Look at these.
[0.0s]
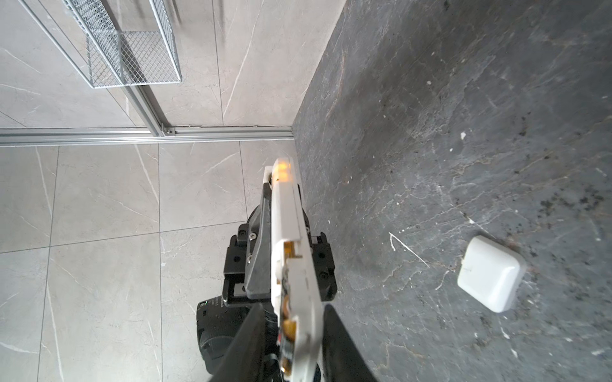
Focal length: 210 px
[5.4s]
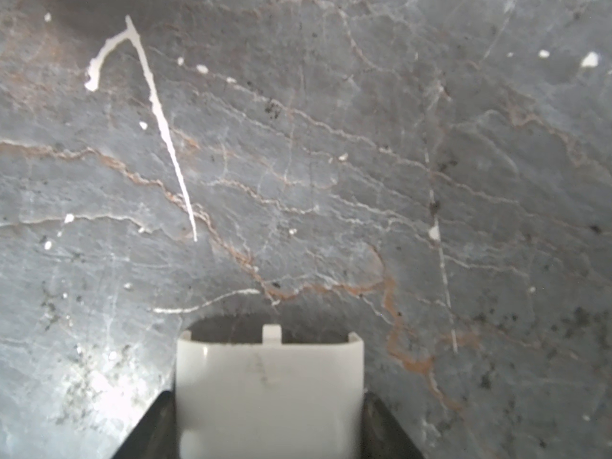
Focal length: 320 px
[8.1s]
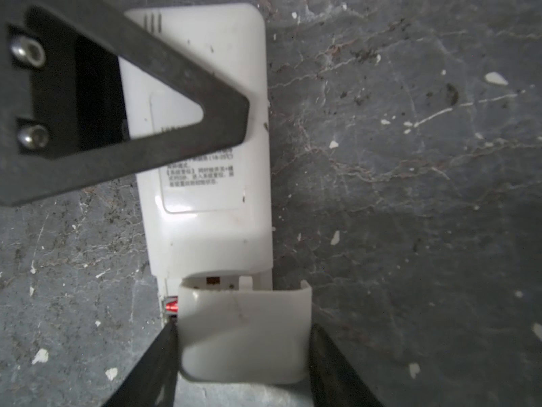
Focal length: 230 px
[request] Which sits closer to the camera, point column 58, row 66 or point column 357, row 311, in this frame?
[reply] Point column 58, row 66.
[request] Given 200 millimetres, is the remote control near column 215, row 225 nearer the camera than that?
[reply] Yes.
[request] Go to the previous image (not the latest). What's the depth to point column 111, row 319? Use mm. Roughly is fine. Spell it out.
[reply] Ninety-two millimetres.
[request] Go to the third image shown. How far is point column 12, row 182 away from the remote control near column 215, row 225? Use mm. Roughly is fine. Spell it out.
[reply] Sixty-three millimetres.
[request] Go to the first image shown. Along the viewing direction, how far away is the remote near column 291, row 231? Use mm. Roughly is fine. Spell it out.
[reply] Ninety-eight millimetres.
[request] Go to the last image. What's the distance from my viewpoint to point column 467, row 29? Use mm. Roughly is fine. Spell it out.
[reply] One hundred twenty-five millimetres.
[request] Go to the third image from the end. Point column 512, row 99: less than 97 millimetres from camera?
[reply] No.
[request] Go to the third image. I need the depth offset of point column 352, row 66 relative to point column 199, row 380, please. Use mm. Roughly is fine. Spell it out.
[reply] Forty-four millimetres.
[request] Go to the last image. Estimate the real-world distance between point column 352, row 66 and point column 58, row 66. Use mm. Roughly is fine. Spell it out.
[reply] One hundred thirty millimetres.
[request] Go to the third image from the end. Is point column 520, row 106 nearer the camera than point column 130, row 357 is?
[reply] Yes.
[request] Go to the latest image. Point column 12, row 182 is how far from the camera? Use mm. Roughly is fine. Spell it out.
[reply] Fifty-nine millimetres.
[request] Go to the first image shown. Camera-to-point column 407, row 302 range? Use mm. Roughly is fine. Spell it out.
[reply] Two hundred ninety-four millimetres.
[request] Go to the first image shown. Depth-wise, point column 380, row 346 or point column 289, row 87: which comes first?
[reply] Point column 380, row 346.
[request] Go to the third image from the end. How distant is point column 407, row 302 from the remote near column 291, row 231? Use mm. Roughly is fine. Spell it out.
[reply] Two hundred eighty-two millimetres.
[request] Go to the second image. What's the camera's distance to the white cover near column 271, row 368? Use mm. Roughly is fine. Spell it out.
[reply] Eighty-four millimetres.
